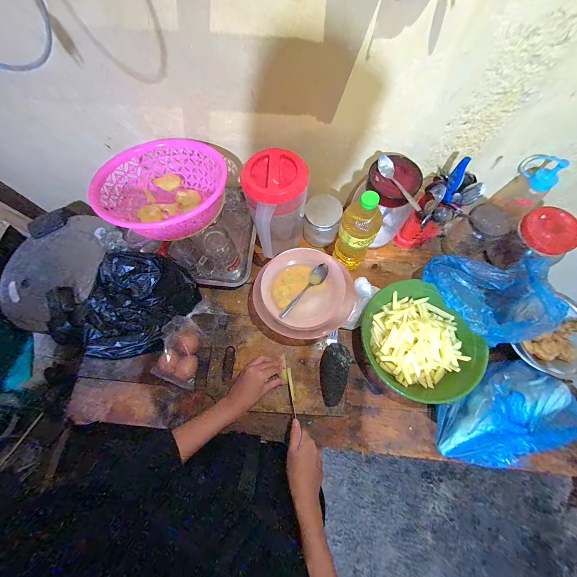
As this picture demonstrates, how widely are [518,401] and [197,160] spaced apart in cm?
82.9

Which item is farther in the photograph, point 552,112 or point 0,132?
point 0,132

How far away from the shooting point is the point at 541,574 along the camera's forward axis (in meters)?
1.110

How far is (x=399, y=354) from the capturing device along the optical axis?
0.527m

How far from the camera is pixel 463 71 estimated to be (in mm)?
402

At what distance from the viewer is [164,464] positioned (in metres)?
0.504

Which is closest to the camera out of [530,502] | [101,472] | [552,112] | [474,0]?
[474,0]

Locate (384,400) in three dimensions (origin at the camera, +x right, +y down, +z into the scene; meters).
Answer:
(0.206, 0.241, 0.542)

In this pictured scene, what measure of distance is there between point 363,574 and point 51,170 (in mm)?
2135

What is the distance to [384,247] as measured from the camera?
0.664m

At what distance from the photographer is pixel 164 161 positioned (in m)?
0.606

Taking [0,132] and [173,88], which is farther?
[0,132]

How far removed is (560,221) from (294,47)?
0.620 meters

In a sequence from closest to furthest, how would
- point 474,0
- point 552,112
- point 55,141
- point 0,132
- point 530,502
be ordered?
point 474,0 → point 552,112 → point 0,132 → point 55,141 → point 530,502

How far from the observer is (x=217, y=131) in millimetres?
562

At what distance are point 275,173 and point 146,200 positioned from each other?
34.7 centimetres

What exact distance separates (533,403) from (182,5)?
2.992 feet

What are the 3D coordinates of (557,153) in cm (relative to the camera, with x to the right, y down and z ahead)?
(54.0, -27.1, 50.3)

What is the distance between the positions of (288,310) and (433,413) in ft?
1.229

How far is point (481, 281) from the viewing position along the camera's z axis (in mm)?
561

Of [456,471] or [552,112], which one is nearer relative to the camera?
[552,112]

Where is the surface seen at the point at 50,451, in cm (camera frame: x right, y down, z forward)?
(-52.2, 35.7, 55.0)

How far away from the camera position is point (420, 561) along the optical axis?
3.613 feet
